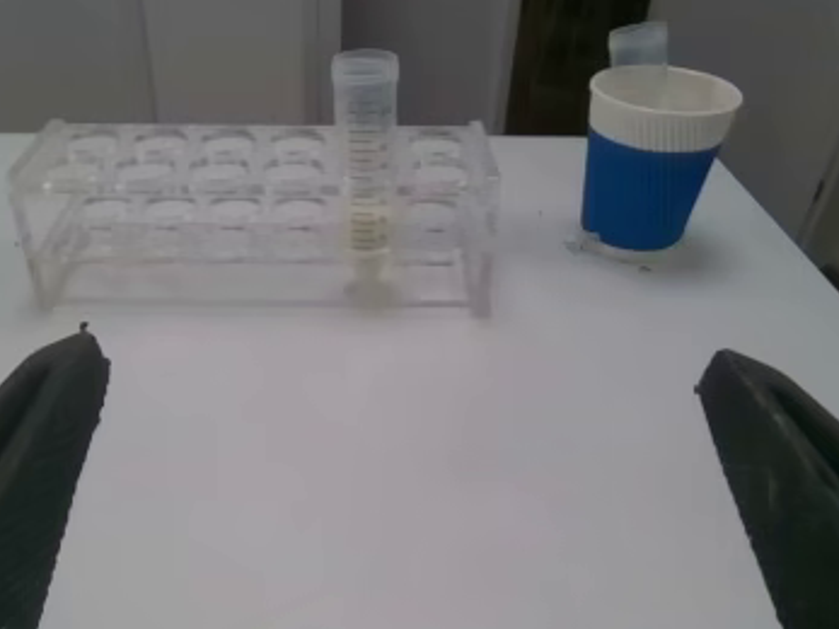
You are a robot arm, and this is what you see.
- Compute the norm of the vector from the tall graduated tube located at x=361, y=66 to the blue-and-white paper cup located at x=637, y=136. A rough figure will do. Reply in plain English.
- Going straight from the tall graduated tube located at x=361, y=66 to the blue-and-white paper cup located at x=637, y=136 covers 154 millimeters.
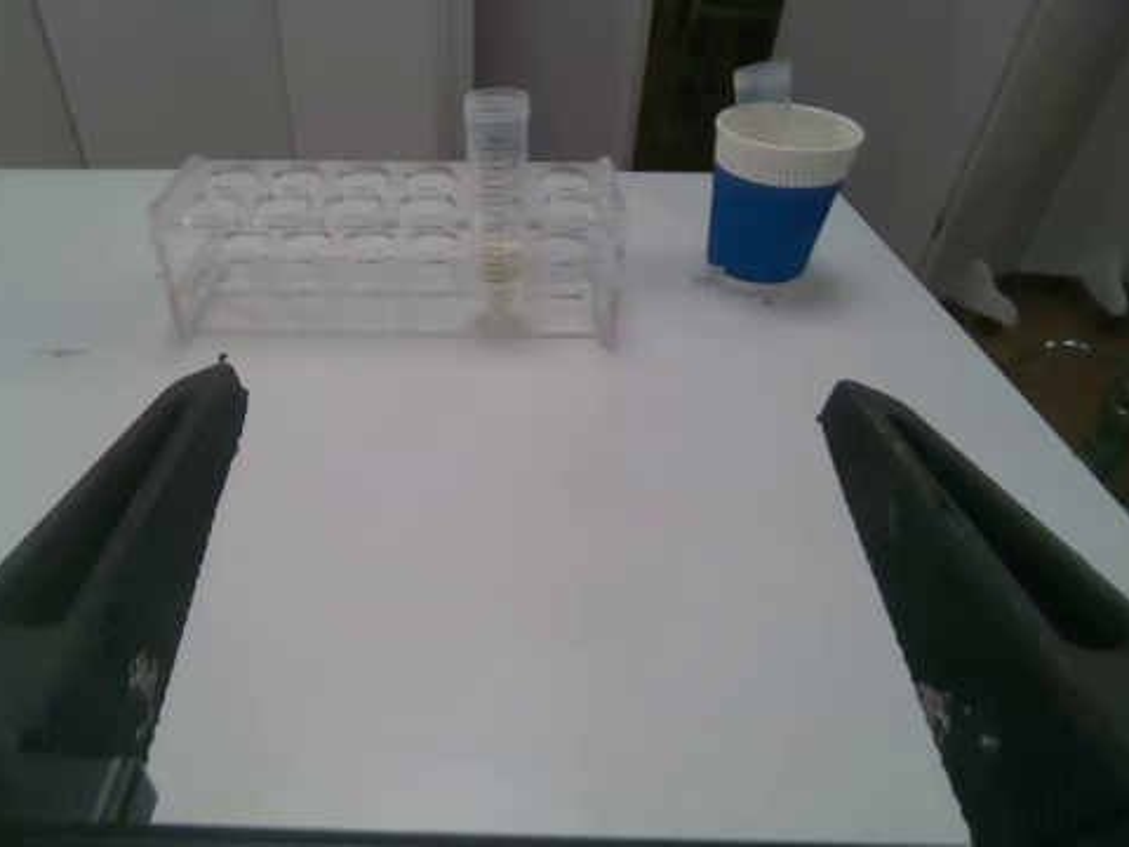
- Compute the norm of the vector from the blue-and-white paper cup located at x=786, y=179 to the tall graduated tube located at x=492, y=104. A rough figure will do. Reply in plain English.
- Going straight from the blue-and-white paper cup located at x=786, y=179 to the tall graduated tube located at x=492, y=104 covers 165 millimeters.
